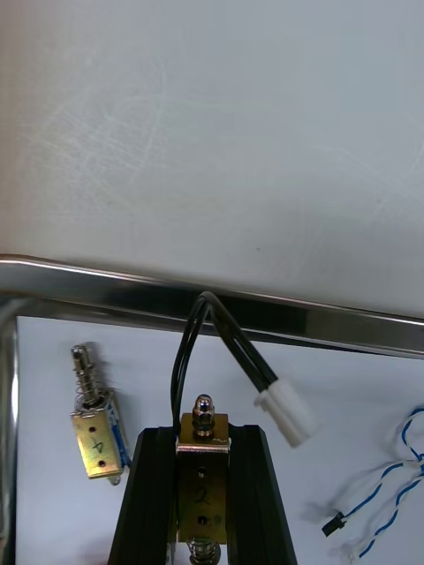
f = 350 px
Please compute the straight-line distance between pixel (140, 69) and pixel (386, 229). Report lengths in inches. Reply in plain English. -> Measured point to point, pixel (140, 69) and pixel (386, 229) are 4.2in apart.
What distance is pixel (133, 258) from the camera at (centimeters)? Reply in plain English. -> The distance between the lens and pixel (133, 258) is 13.2cm.
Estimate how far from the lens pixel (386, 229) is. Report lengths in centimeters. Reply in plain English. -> Pixel (386, 229) is at a depth of 13.3cm.
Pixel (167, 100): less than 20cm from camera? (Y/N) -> Y
